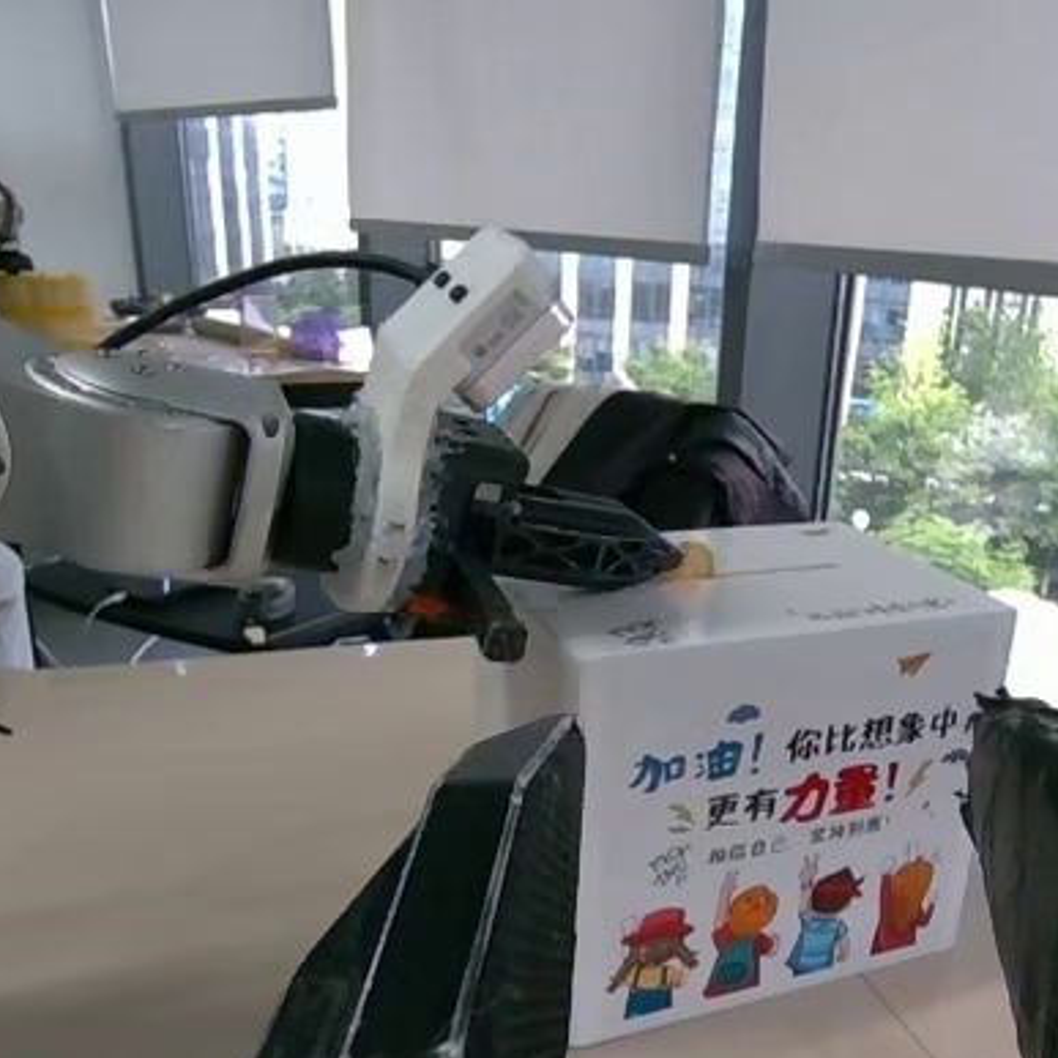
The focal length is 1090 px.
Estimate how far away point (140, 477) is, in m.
0.280
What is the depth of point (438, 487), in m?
0.324
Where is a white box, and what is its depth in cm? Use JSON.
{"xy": [777, 709], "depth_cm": 35.2}
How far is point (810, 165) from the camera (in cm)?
107.0
